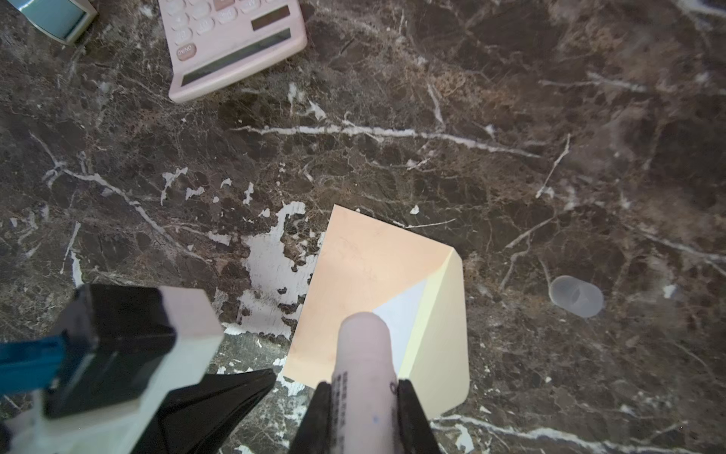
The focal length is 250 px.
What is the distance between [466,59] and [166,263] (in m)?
0.332

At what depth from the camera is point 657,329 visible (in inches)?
8.37

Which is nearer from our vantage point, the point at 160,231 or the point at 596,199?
the point at 596,199

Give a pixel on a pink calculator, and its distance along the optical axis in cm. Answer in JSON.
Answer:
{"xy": [231, 42], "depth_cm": 20.9}

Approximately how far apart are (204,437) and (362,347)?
0.119 metres

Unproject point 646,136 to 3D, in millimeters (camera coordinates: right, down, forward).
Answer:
(233, -71, 207)

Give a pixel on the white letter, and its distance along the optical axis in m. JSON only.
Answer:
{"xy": [405, 310], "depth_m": 0.229}

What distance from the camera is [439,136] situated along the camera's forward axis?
223mm

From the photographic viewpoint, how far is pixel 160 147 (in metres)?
0.249

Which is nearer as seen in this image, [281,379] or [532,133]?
[532,133]

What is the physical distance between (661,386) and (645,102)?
22.2 cm

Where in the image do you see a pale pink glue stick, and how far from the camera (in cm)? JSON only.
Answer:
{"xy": [365, 345], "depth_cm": 9.5}

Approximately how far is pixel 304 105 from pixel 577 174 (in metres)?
0.243

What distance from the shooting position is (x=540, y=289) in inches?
8.67

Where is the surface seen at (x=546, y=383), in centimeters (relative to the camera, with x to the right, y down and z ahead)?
(16.3, 12.8, 22.3)

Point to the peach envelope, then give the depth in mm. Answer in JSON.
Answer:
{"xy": [354, 275], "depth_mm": 234}

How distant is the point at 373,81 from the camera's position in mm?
227

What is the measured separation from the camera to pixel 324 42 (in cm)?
23.0

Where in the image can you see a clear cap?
(576, 294)

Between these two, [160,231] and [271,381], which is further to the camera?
[160,231]

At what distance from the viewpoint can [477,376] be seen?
0.748ft

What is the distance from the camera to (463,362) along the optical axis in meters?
0.228
